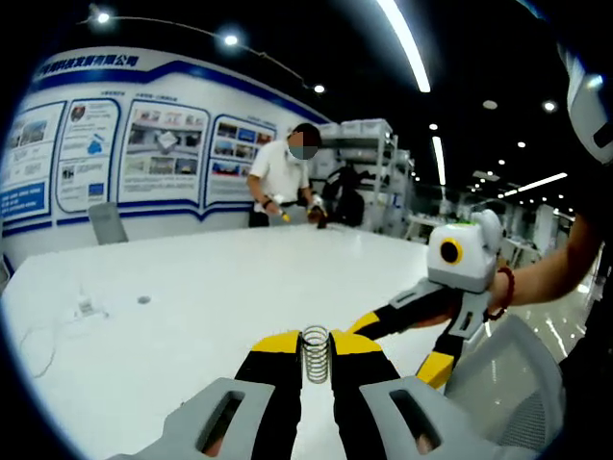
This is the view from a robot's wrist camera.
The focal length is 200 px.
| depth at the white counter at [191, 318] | 357 millimetres |
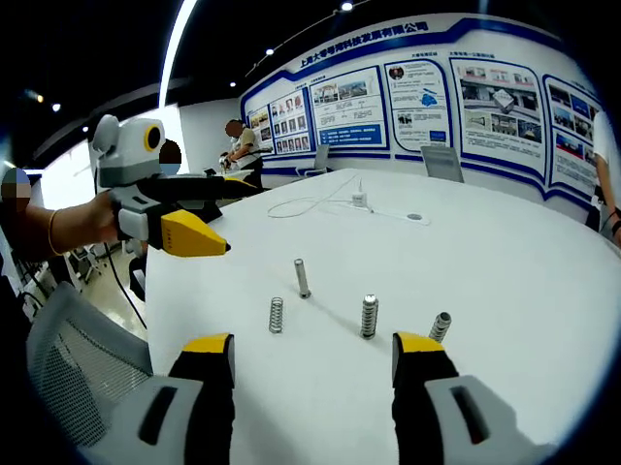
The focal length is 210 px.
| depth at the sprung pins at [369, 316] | 187 millimetres |
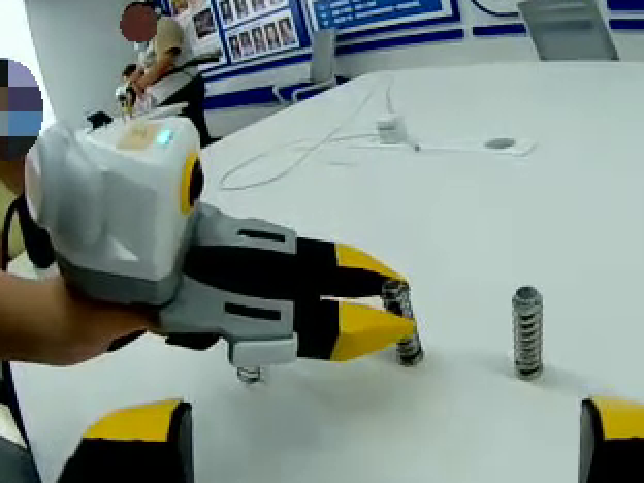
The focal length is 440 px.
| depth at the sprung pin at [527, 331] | 197 millimetres |
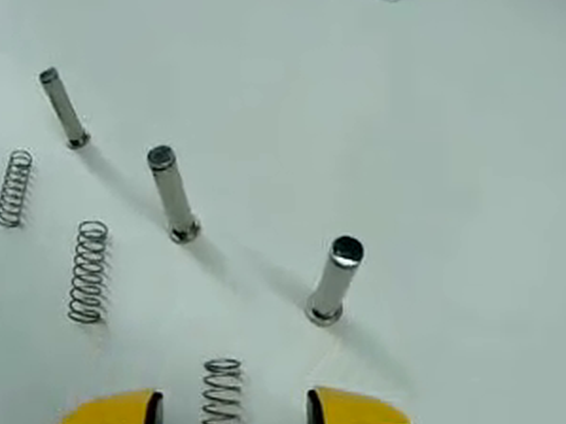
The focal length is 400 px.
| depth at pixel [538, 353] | 168 millimetres |
